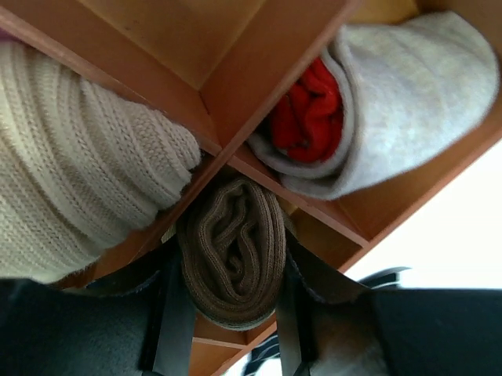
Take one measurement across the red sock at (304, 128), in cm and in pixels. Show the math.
Physical size ~ 2.3 cm
Endpoints: (285, 152), (338, 89)
Apparent size = sqrt((338 - 285)**2 + (152 - 89)**2) = 82 px
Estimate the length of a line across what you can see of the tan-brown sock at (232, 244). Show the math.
Physical size ~ 5.0 cm
Endpoints: (224, 179), (244, 330)
Apparent size = sqrt((244 - 224)**2 + (330 - 179)**2) = 152 px
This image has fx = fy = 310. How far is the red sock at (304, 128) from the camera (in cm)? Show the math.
Distance = focal length * physical size / apparent size = 310 * 2.3 / 82 = 8.7 cm
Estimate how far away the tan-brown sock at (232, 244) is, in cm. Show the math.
Distance = focal length * physical size / apparent size = 310 * 5.0 / 152 = 10.2 cm
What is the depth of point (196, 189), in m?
0.087
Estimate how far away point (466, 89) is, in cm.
9.8
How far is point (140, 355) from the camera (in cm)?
6.7
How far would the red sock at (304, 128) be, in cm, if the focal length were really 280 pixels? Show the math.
Distance = focal length * physical size / apparent size = 280 * 2.3 / 82 = 7.9 cm
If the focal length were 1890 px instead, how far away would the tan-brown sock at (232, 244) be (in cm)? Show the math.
Distance = focal length * physical size / apparent size = 1890 * 5.0 / 152 = 62.2 cm
